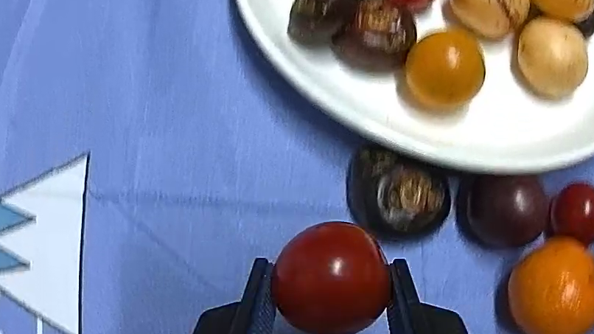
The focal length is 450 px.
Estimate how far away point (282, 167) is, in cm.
21.5
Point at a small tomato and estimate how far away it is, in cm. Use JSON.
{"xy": [581, 209], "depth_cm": 19.4}
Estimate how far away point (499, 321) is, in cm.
19.6
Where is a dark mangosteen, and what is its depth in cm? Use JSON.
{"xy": [399, 189], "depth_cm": 19.3}
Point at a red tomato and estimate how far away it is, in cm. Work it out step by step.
Pixel: (331, 279)
Opposite edges: (278, 310), (382, 253)
Apparent size = √((382 - 278)² + (310 - 253)²) = 119 px
Real size ≈ 3.0 cm
Depth = focal length · real size / apparent size = 450 · 3.0 / 119 = 11.3 cm
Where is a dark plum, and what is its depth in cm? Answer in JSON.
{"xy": [502, 209], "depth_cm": 18.4}
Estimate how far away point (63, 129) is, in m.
0.213
